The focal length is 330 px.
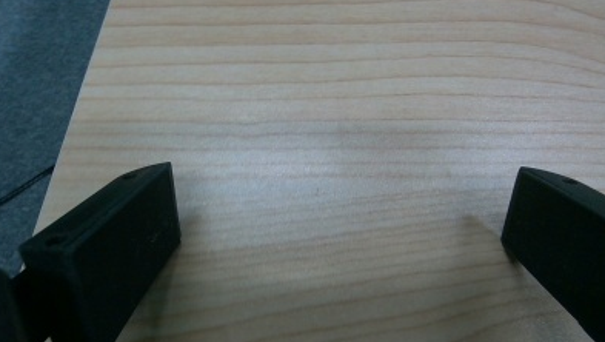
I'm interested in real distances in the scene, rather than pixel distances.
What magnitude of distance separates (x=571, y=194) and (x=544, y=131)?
2.38 inches

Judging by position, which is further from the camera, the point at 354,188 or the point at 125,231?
the point at 354,188

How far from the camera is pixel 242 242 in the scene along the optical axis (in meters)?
0.100

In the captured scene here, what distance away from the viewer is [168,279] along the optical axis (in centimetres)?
9.7

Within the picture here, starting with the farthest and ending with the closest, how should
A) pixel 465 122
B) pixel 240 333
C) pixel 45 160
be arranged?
pixel 45 160
pixel 465 122
pixel 240 333

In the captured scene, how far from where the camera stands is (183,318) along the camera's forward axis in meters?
0.093

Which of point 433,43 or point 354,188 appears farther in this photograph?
point 433,43

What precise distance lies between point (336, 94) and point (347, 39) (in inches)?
1.07

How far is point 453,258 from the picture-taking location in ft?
0.321

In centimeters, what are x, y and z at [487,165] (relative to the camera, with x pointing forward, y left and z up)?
(10.9, -6.1, 0.2)

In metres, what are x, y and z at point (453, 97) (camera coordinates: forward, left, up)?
(0.120, -0.055, 0.027)

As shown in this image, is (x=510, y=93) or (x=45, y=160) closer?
(x=510, y=93)

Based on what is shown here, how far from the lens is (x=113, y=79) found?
0.125 meters

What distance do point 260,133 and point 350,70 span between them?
4.2 centimetres

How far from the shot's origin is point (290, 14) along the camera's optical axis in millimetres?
137

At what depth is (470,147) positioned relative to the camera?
0.112 metres

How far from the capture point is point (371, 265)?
97 millimetres

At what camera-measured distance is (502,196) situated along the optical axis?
0.105m

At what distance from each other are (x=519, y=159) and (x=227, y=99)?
0.338 feet

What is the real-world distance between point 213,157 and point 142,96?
3.8 cm

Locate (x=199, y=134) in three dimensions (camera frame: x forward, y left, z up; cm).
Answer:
(11.5, 3.5, 1.3)

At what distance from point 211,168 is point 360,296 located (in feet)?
0.200

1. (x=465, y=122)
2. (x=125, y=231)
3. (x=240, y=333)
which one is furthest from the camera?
(x=465, y=122)
